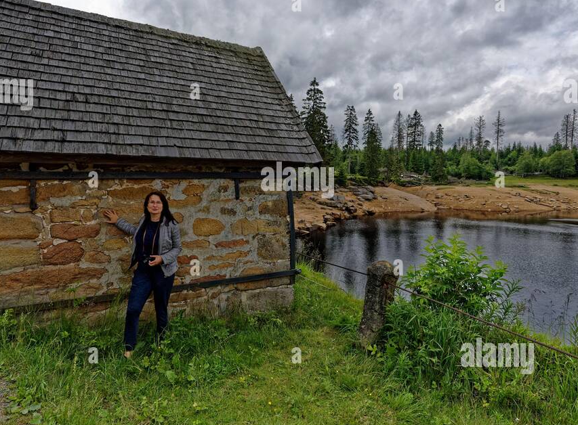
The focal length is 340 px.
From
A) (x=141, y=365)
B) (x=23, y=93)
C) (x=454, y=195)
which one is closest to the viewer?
(x=141, y=365)

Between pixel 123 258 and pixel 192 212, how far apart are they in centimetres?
131

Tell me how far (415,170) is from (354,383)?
60.2m

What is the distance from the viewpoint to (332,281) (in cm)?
1184

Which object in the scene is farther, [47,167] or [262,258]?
[262,258]

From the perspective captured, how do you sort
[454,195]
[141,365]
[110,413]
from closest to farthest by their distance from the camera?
[110,413]
[141,365]
[454,195]

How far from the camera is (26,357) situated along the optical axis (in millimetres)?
4055

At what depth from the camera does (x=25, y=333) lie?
4613 mm

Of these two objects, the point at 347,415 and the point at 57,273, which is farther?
the point at 57,273

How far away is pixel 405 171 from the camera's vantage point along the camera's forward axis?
58.4 meters

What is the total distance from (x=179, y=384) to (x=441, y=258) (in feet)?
16.0

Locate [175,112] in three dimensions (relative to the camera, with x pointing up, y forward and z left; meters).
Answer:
(1.85, 6.33, 2.10)

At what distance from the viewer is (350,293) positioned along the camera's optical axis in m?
11.3

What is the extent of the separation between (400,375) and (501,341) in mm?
1866

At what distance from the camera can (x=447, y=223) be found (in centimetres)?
3059

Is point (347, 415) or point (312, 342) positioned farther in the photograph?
point (312, 342)

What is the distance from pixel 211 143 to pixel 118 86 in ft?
6.46

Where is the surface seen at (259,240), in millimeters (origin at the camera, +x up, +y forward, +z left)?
(-551, 6664, 571)

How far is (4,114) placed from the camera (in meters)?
4.92

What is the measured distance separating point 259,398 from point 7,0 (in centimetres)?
825

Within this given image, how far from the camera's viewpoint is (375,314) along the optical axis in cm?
551

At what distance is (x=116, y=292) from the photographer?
5.45m

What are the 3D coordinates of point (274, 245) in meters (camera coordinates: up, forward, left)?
(-0.66, 6.82, 0.27)
